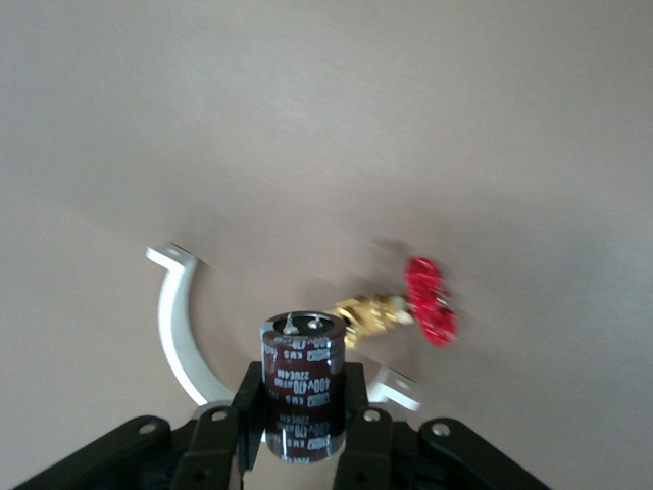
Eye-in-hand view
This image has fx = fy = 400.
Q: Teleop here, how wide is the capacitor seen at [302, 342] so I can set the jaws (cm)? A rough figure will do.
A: 3 cm.
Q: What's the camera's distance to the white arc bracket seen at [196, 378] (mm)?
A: 280 mm.
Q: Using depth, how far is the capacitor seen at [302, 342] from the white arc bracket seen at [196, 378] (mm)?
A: 184 mm.
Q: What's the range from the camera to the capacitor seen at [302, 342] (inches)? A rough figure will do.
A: 5 in.
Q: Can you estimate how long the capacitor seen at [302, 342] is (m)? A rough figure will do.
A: 0.05 m.
